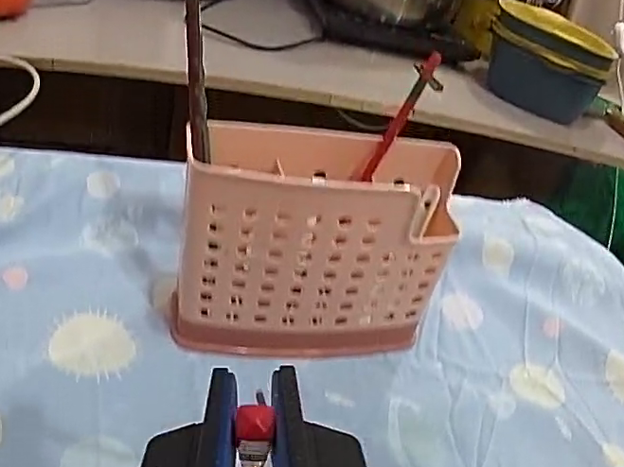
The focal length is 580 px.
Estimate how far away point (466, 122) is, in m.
0.77
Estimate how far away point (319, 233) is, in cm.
34.9
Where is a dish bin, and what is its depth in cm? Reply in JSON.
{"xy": [301, 261], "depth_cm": 36.3}
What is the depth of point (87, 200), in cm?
49.0
